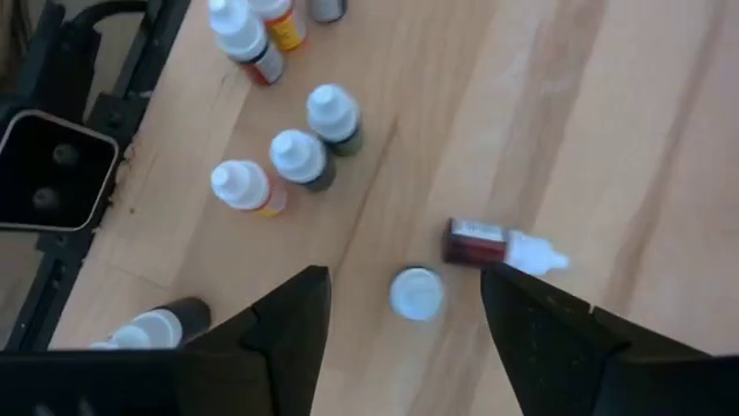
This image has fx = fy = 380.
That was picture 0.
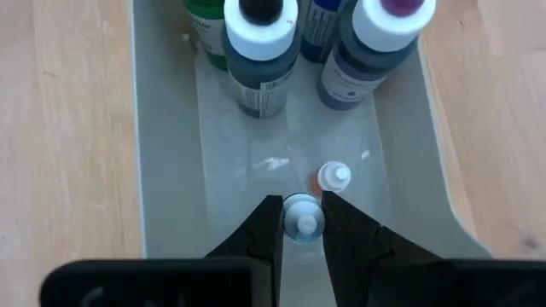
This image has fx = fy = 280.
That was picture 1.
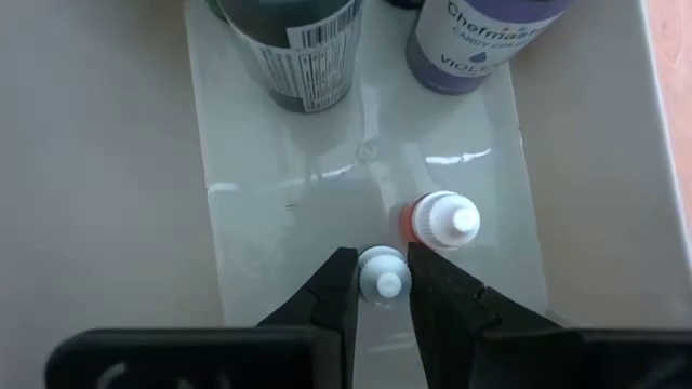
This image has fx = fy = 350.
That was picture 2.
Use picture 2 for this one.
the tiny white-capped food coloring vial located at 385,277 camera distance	3.5 in
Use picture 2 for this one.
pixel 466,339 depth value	2.4 in
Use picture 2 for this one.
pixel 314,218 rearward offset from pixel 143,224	1.5 in
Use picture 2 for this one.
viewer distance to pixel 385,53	5.5 in
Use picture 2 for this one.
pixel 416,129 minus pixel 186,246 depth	0.9 in
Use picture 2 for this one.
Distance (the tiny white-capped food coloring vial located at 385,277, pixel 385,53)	3.6 in
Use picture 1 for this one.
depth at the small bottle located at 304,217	3.6 in
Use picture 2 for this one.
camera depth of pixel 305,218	5.3 in
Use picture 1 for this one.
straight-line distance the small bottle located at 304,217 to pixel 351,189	4.2 in
